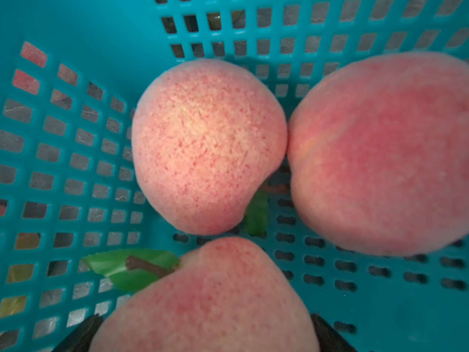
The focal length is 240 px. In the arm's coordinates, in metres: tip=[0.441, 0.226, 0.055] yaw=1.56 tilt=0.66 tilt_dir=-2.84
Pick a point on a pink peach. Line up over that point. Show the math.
Pink peach: pixel (202, 316)
Spot straight below the gripper: (205, 301)
Gap right in the image ~ 0.007 m
Gap up in the image ~ 0.007 m (measured in the arm's xy plane; from this camera angle, the point appears below the landing spot)
Image right, in the arm's axes = (cos(yaw), sin(yaw)) = (cos(1.56), sin(1.56)) = (0.011, 1.000)
Image up, in the arm's axes = (-sin(yaw), cos(yaw)) = (-1.000, 0.011)
Move = gap right * image right + gap up * image up = 0.007 * (0.011, 1.000) + 0.007 * (-1.000, 0.011) = (-0.007, 0.007) m
Goal = tip + move = (0.441, 0.226) + (-0.007, 0.007) = (0.434, 0.233) m
Length of the move = sqrt((-0.007)**2 + 0.007**2) = 0.010 m
Lined up before moving (within 0.02 m)? 0.010 < 0.02, so yes
